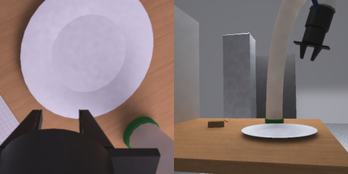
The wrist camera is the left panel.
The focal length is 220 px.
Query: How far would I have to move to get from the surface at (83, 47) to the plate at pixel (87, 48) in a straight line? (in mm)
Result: 7mm
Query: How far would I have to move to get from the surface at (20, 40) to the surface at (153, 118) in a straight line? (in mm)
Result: 361mm
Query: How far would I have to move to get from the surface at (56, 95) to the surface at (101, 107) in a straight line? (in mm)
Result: 103mm
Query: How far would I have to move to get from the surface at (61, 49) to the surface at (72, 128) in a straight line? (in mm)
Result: 177mm
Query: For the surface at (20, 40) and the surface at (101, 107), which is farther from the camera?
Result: The surface at (101, 107)
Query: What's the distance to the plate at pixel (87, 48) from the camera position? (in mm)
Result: 413mm
